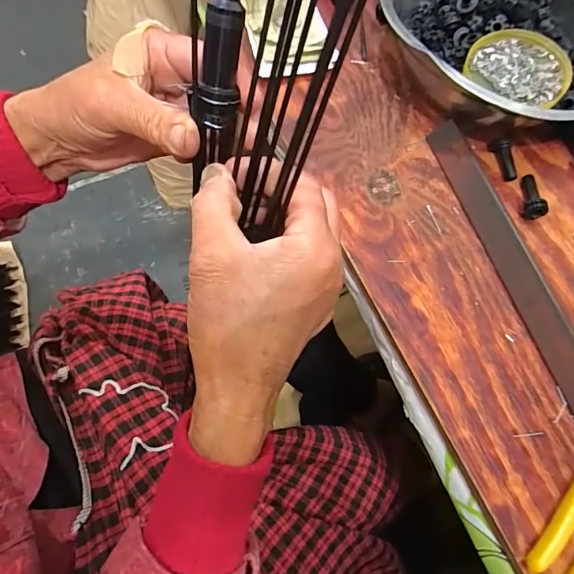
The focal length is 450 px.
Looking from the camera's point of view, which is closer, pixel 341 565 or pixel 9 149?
pixel 9 149

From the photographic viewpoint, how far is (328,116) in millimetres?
409

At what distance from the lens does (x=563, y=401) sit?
0.328 metres

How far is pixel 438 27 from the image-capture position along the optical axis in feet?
1.386

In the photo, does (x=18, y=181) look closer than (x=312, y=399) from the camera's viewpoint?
Yes

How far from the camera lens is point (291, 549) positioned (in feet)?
1.430

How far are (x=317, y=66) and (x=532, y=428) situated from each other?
0.352m

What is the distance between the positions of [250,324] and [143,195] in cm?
115.8

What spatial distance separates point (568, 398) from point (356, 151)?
25.6 centimetres

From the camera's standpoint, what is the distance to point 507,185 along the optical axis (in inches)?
15.44

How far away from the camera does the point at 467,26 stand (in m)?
0.422

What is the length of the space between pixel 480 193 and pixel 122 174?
1129mm

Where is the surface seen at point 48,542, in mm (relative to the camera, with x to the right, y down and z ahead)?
(-176, 188, 332)

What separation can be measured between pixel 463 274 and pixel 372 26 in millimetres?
278

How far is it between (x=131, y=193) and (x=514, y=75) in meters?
1.079

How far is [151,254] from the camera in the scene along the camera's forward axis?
1.161 m

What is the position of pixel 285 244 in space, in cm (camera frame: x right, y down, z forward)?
(-0.1, -2.0, 21.3)

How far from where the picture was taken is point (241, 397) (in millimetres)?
202

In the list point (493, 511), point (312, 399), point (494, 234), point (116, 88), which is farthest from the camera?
point (312, 399)

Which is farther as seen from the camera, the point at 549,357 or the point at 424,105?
the point at 424,105

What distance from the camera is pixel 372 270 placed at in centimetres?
35.9

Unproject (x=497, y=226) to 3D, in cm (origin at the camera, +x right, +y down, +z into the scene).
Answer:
(17.3, -5.0, 37.0)

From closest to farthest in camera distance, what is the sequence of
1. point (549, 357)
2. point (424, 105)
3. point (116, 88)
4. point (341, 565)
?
point (116, 88), point (549, 357), point (424, 105), point (341, 565)
